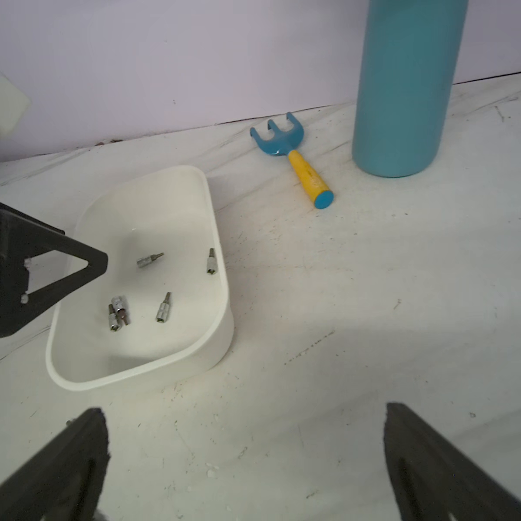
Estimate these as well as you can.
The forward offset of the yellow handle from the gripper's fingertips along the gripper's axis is 28.1 centimeters.
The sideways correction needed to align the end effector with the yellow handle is 8.7 centimeters to the right.
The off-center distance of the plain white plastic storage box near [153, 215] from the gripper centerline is 12.8 centimeters to the left.
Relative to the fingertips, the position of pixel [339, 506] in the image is lower.
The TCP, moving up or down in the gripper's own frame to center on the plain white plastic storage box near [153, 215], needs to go 5.0 centimeters down.
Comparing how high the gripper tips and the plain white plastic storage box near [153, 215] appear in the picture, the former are lower.
